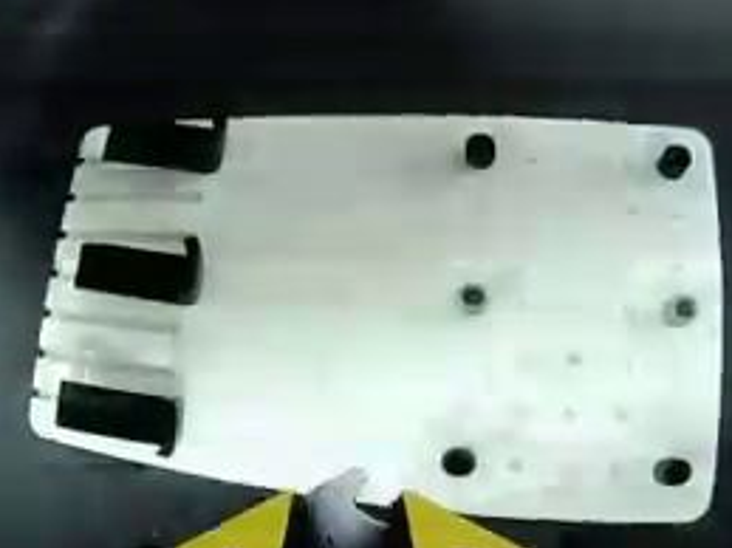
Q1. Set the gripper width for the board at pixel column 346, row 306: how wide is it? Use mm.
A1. Approximately 147 mm.

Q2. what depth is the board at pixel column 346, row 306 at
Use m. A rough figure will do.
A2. Roughly 0.23 m.

